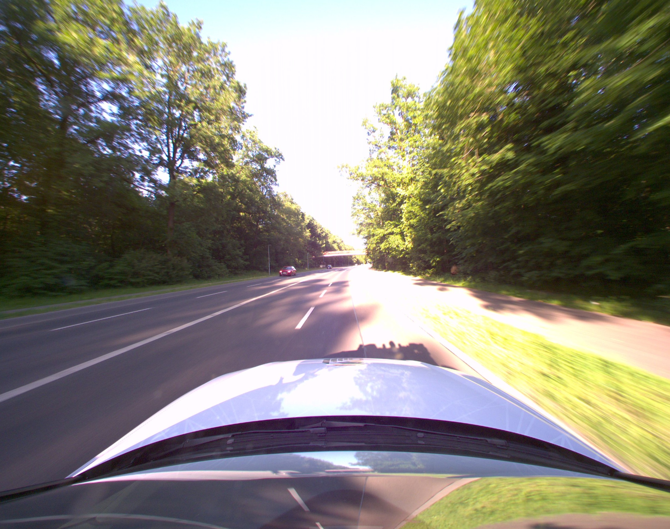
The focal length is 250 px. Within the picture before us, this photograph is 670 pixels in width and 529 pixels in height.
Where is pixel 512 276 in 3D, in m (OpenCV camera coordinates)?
(9.24, 0.70, 13.38)

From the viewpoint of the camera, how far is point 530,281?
1027 cm

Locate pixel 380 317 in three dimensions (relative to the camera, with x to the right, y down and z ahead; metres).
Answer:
(1.18, 1.55, 7.28)

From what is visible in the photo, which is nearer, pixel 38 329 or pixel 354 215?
pixel 38 329

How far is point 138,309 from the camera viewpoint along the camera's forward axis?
903 cm

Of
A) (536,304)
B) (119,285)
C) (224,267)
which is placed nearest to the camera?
(536,304)

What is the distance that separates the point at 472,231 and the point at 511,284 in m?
3.81

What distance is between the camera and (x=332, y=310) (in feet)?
27.8

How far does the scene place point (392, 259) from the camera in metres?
45.6

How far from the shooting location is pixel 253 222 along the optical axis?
50799 millimetres

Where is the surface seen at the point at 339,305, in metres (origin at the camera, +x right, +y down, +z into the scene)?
(0.00, 1.56, 9.34)

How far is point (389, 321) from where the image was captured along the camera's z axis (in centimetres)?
671

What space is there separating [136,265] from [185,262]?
15.3 feet

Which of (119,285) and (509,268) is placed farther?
(119,285)

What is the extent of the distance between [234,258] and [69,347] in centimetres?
3235

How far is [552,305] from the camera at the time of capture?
8.10 meters

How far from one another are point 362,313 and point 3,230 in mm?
30897

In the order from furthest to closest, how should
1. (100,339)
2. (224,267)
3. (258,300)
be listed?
(224,267), (258,300), (100,339)

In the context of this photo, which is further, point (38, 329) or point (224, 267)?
point (224, 267)

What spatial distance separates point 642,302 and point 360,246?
7105 centimetres

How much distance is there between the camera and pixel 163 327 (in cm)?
624

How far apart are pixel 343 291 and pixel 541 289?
9.13 metres

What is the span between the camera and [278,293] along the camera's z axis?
1327cm
